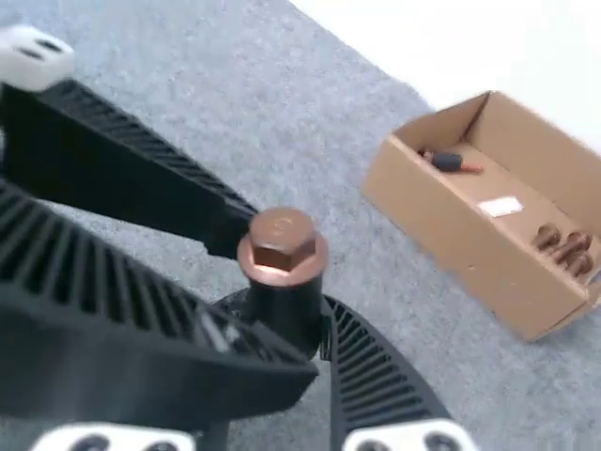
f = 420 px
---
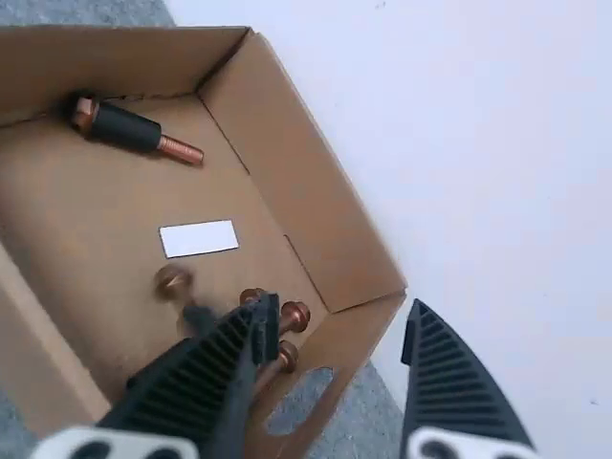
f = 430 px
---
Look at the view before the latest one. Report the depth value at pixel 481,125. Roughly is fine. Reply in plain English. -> The z-distance from the camera to pixel 481,125 is 47 centimetres.
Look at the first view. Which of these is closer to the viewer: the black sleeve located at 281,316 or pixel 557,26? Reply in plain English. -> In the depth comparison of the black sleeve located at 281,316 and pixel 557,26, the closer one is the black sleeve located at 281,316.
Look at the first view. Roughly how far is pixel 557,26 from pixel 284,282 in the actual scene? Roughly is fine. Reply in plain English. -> distance from pixel 557,26 to pixel 284,282 is roughly 44 centimetres
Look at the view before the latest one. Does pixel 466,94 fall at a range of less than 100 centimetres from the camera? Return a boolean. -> True
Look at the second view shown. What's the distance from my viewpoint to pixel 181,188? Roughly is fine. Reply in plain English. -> Seen from the camera, pixel 181,188 lies at a depth of 25 centimetres.
